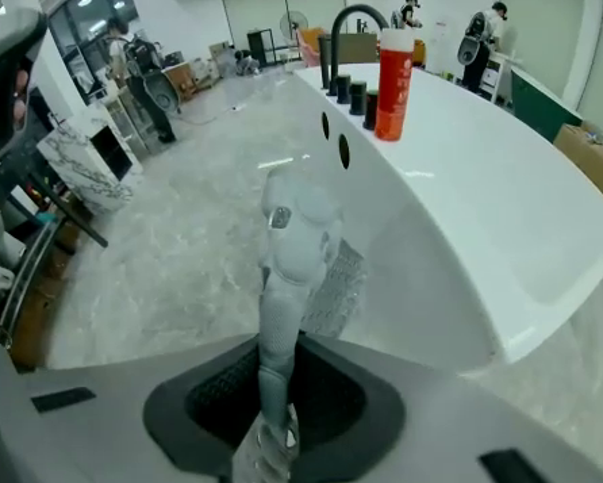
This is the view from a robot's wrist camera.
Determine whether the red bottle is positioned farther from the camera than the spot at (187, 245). No
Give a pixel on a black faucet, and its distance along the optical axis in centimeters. (334, 43), 45.3 cm
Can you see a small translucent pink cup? No
